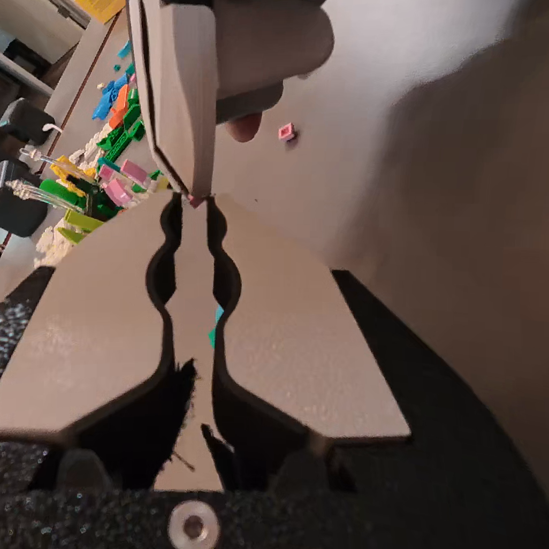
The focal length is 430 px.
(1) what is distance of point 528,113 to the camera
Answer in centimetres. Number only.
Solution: 16.3
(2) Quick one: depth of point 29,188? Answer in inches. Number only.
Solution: 10.7
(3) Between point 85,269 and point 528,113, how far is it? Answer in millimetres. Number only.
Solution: 156
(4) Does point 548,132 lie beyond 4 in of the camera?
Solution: Yep.
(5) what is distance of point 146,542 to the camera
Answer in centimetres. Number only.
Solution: 5.0
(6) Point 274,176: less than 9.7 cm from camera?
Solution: Nope.
